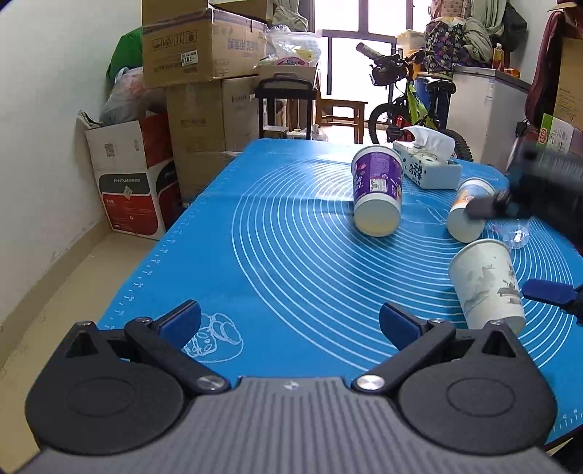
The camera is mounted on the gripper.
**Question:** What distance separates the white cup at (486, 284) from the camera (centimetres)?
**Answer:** Approximately 16.8 centimetres.

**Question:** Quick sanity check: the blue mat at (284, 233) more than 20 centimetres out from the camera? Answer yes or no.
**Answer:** yes

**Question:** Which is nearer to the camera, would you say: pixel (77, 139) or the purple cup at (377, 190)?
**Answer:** The nearer one is the purple cup at (377, 190).

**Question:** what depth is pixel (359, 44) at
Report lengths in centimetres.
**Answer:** Looks like 109.5 centimetres.

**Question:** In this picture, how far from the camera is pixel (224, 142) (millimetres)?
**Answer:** I'd say 800 millimetres.

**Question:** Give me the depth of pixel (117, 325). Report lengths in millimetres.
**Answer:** Approximately 190 millimetres.

